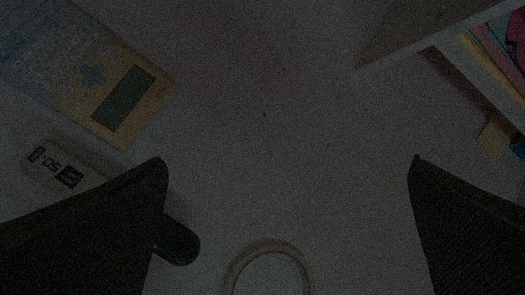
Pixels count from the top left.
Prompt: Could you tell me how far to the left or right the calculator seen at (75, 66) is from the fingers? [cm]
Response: 17.5 centimetres left

